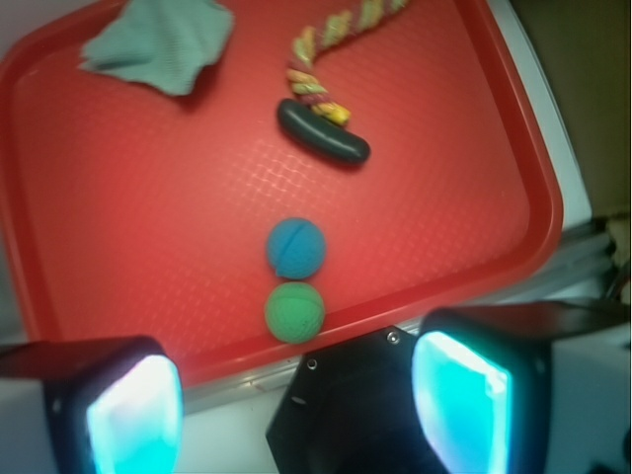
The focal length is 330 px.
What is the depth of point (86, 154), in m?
0.239
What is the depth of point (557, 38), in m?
0.233
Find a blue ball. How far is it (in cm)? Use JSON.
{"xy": [295, 247], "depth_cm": 20.6}
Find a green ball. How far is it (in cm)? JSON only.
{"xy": [293, 312], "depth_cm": 20.2}
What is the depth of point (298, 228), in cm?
21.0
